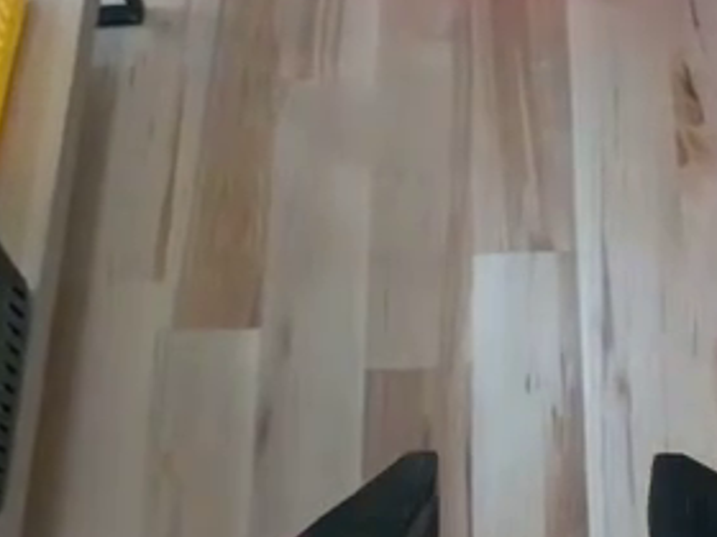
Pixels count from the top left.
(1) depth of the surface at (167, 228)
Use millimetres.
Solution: 384 mm
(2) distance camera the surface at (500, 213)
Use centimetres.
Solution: 35.7 cm
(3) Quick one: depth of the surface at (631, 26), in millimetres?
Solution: 379 mm
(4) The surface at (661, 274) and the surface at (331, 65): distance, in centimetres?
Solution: 18.0 cm
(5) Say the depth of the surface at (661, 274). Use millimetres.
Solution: 332 mm
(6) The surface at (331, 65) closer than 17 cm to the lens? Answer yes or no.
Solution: no
